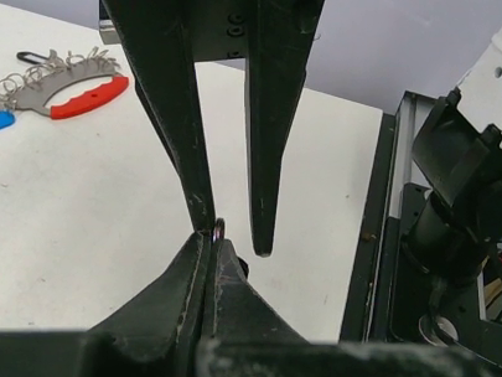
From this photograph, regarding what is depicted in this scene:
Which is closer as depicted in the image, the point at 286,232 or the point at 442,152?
the point at 442,152

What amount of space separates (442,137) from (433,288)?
12.8 centimetres

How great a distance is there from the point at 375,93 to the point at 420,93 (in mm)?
58

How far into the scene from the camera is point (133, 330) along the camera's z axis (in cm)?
7.7

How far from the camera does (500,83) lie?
0.31 m

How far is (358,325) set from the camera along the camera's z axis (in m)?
0.38

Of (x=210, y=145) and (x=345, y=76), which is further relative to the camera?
(x=345, y=76)

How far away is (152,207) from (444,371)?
41.3cm

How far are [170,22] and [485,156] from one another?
0.845 feet

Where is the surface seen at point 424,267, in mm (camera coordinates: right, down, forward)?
(145, 66, 415)

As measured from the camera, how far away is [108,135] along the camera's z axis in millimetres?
502

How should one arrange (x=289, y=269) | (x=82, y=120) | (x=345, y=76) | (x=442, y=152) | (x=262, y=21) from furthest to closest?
(x=345, y=76) > (x=82, y=120) > (x=289, y=269) > (x=442, y=152) > (x=262, y=21)

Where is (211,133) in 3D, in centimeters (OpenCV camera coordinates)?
(-4.4, -6.0, 53.5)

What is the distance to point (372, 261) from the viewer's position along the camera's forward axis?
1.411 feet

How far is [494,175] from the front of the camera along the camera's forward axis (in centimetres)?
32.6

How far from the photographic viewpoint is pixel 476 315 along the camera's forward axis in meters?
0.39

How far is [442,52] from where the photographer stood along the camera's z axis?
2.051 ft

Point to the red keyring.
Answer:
[79, 100]
